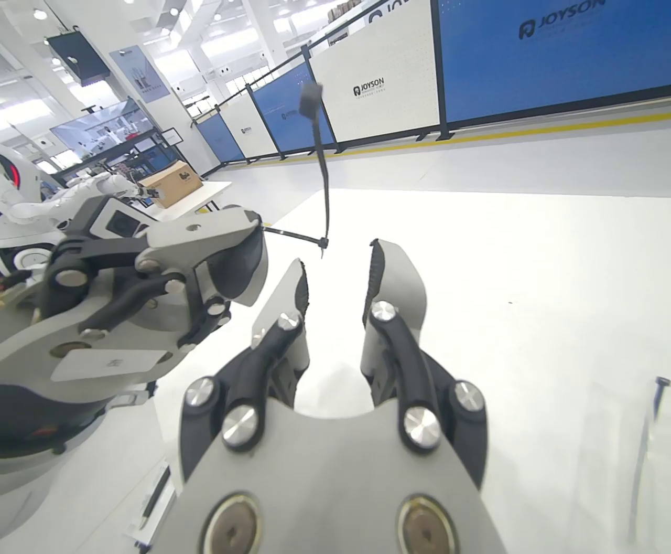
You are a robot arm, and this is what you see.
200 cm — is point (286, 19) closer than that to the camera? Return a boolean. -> False
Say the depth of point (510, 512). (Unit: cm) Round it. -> 16
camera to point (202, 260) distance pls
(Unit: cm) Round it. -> 11
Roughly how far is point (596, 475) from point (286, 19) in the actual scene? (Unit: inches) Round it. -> 225
